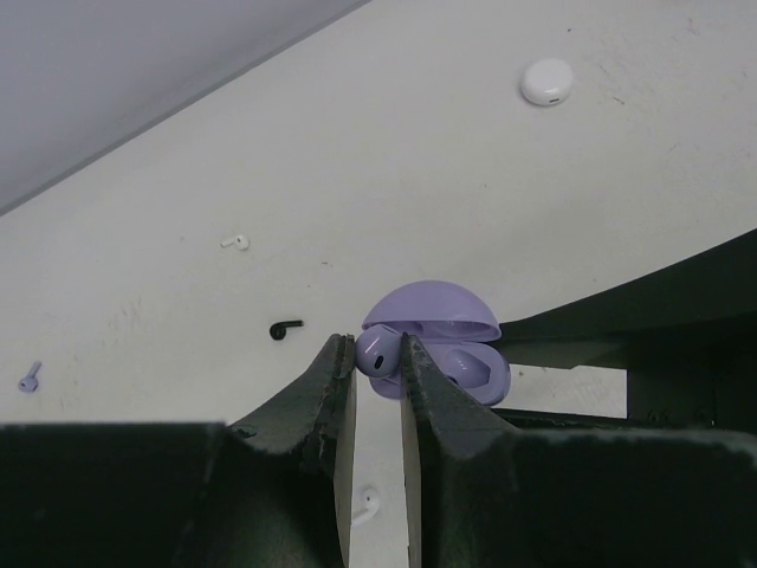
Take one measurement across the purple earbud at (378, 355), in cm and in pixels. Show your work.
Actual size: about 1.7 cm
Endpoints: (378, 324), (378, 378)
Size in the image = 378 - 324 = 54 px
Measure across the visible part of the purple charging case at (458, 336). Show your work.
Actual size: about 4.6 cm
Endpoints: (390, 293), (509, 368)
Size in the image = sqrt((509 - 390)^2 + (368 - 293)^2) = 141 px
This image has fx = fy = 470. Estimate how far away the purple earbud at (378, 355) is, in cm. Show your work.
Distance from the camera = focal length * actual size / size in the image = 470 * 1.7 / 54 = 14.8 cm
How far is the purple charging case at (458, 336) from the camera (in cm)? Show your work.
Distance from the camera = focal length * actual size / size in the image = 470 * 4.6 / 141 = 15.3 cm
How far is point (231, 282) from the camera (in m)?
0.476
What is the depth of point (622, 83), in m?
0.441
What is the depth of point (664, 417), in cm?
15.5
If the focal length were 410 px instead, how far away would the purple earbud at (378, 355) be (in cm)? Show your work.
Distance from the camera = focal length * actual size / size in the image = 410 * 1.7 / 54 = 12.9 cm
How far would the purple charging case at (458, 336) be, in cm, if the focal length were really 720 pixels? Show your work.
Distance from the camera = focal length * actual size / size in the image = 720 * 4.6 / 141 = 23.5 cm
